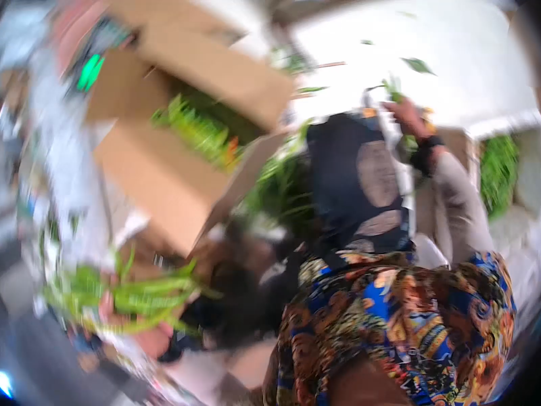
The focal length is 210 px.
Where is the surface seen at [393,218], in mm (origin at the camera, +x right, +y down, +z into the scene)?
(159, 21, 234)

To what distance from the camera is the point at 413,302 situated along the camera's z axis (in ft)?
0.576

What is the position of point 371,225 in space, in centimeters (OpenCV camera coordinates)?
(12.5, 2.8, 23.5)

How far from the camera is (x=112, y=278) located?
9.51 inches

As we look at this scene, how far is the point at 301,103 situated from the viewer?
0.525 meters

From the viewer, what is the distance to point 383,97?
0.492m

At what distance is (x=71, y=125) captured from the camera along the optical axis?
0.573 meters

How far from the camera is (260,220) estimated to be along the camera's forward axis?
2.328 ft

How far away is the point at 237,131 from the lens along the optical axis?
44.4 cm

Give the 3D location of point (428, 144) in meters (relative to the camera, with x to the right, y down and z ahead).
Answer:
(0.321, -0.110, 0.315)

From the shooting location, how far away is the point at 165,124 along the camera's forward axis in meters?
0.475

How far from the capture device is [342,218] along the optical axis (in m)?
0.237
